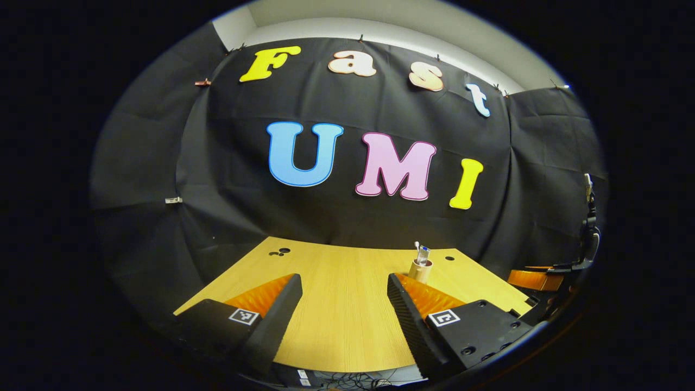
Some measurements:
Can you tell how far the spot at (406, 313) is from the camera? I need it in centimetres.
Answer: Approximately 8.5 centimetres
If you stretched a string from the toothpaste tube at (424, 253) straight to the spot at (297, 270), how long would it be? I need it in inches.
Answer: Approximately 18.2 inches
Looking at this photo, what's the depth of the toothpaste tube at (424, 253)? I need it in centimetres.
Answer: Approximately 53.0 centimetres
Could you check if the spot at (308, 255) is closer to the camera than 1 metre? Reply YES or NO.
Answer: YES
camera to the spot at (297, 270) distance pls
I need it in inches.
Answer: Approximately 23.0 inches
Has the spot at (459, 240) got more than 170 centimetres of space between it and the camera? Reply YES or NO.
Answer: NO
